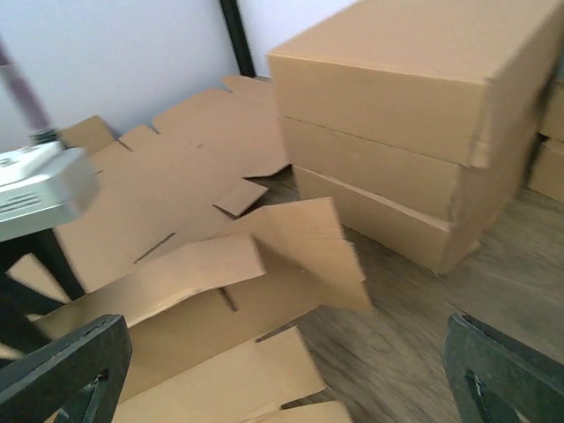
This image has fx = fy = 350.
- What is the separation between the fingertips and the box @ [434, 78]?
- 190 millimeters
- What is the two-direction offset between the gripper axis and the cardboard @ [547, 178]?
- 270 millimeters to the right, 46 millimeters down
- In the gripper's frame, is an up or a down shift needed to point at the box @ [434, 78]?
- up
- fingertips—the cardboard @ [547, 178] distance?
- 380 millimeters
